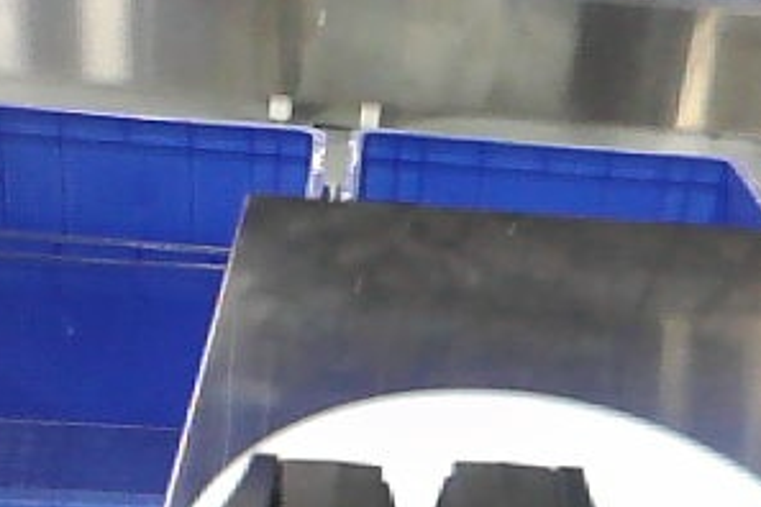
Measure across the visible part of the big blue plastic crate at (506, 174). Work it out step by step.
Real span ≈ 41.0 cm
Edges: (355, 163), (756, 194)
Span in the image = √((756 - 355)² + (194 - 163)²) = 402 px
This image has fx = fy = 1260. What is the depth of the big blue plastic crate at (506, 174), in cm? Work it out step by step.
Distance from the camera = focal length · real span / span in the image = 1260 · 41.0 / 402 = 128.5 cm
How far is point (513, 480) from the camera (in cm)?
10.7
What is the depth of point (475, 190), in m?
1.350
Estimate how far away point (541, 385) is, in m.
0.460
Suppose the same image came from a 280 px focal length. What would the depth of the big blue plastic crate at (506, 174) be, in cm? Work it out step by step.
Distance from the camera = focal length · real span / span in the image = 280 · 41.0 / 402 = 28.6 cm
